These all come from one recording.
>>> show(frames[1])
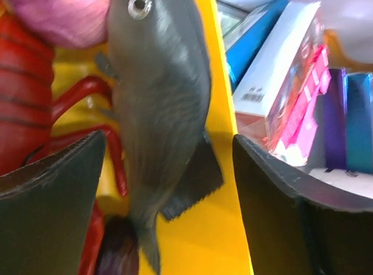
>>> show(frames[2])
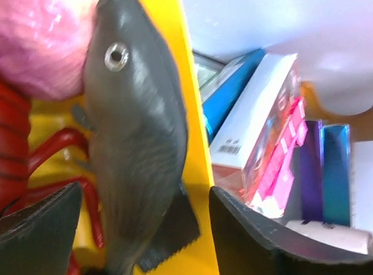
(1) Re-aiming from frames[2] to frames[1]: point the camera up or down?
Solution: down
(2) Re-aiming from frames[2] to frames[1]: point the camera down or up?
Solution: down
